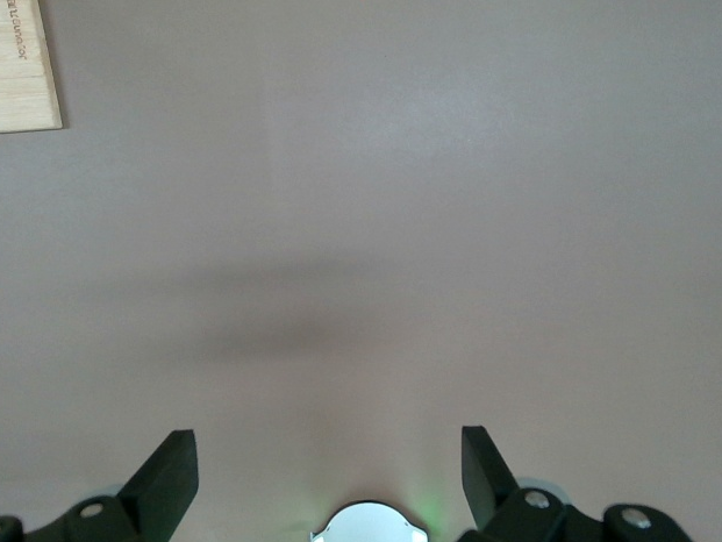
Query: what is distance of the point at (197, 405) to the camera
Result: Roughly 687 mm from the viewpoint.
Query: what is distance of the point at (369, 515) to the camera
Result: Roughly 700 mm from the viewpoint.
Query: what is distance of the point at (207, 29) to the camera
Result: Roughly 578 mm from the viewpoint.
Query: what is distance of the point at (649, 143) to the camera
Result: Roughly 598 mm from the viewpoint.
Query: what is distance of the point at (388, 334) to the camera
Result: Roughly 659 mm from the viewpoint.
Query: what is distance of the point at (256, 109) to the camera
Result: Roughly 597 mm from the viewpoint.
